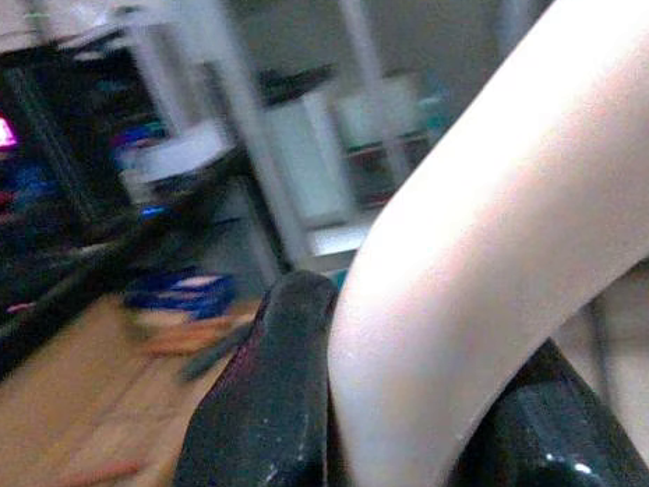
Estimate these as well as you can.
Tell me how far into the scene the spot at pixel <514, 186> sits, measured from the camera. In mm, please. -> 57 mm
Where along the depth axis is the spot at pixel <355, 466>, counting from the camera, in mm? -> 66 mm
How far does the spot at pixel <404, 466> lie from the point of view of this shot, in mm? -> 65 mm
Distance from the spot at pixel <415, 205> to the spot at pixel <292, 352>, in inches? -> 0.8 in
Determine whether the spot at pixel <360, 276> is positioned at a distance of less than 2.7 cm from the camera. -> no
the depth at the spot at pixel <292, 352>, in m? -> 0.065 m
